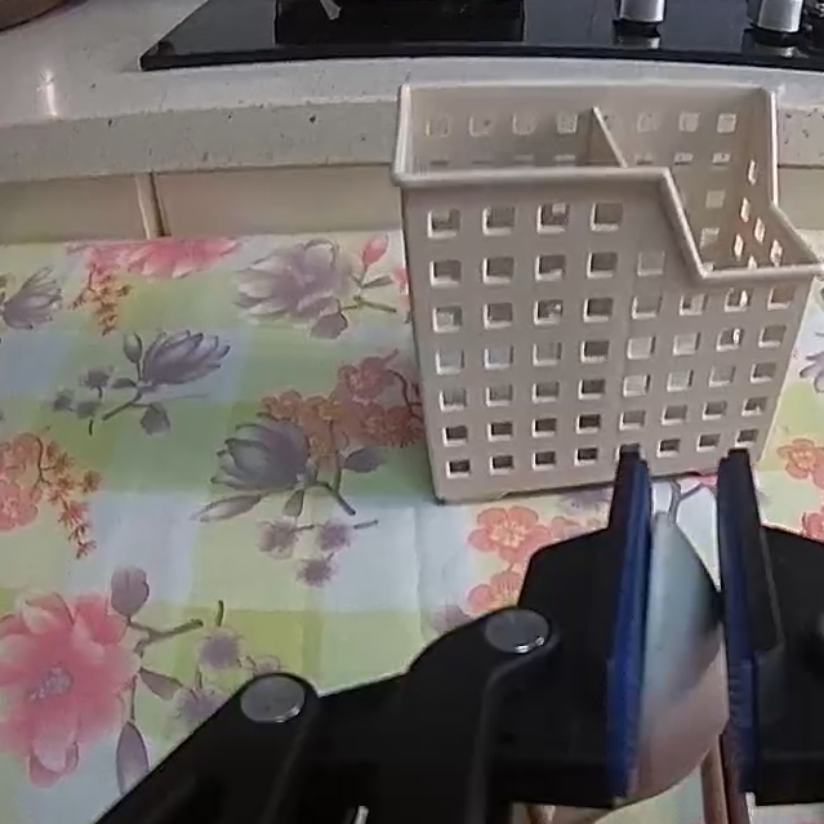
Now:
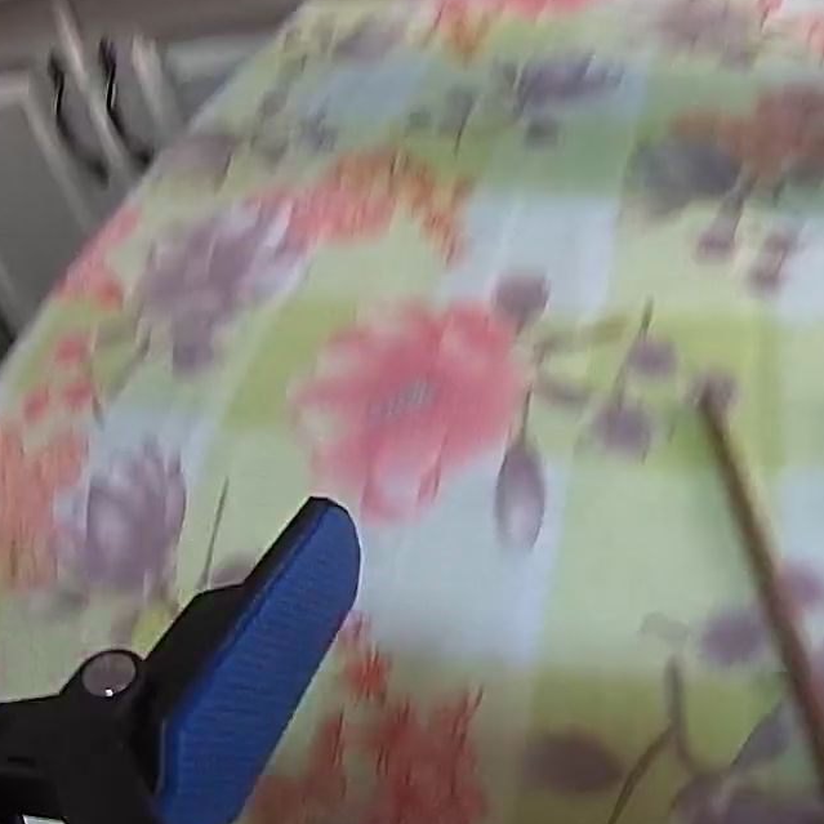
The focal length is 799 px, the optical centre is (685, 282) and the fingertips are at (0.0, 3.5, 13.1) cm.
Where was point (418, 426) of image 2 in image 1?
[60, 705]
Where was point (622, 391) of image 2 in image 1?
[201, 677]
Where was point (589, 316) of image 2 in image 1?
[178, 610]
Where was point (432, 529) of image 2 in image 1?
[77, 789]
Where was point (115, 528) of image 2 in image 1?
out of view
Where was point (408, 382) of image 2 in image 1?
[51, 667]
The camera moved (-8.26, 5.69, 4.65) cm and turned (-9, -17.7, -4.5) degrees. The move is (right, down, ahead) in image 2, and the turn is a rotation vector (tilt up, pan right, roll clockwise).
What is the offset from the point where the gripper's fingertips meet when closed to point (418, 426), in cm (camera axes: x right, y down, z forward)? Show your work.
Match in image 1: (60, 705)
Lens distortion: too large to triangulate
Depth ≈ 21.5 cm
Right of the camera ≈ -7.6 cm
Down from the camera ≈ 4.1 cm
Offset = (right, down, depth) - fingertips = (-7.6, 4.1, 21.5) - (0.0, 3.5, 13.1) = (-7.6, 0.6, 8.4) cm
Would closing now pinch that exact spot? no
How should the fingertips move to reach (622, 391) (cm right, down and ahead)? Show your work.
Match in image 1: (201, 677)
Lens distortion: too large to triangulate
Depth ≈ 22.5 cm
Right of the camera = (x - centre x) · depth / focal length = (622 - 685) · 22.5 / 799 = -1.8 cm
Down from the camera = (y - centre y) · depth / focal length = (391 - 282) · 22.5 / 799 = 3.1 cm
Offset = (right, down, depth) - fingertips = (-1.8, 3.1, 22.5) - (0.0, 3.5, 13.1) = (-1.8, -0.4, 9.4) cm
Would closing now pinch that exact spot? no
